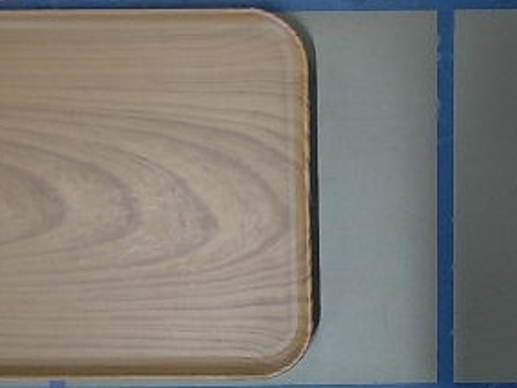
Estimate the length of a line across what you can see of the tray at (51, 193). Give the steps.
True span: about 22.4 cm
Edges: (58, 11), (58, 376)
Span in pixels = 376 - 11 = 365 px
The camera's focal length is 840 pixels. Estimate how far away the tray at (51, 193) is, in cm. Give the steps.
Distance = focal length * true span / span in pixels = 840 * 22.4 / 365 = 51.6 cm
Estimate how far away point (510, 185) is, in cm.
51.0
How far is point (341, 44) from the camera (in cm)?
49.8
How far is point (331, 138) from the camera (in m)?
0.506
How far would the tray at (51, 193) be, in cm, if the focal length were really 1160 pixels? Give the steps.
Distance = focal length * true span / span in pixels = 1160 * 22.4 / 365 = 71.2 cm
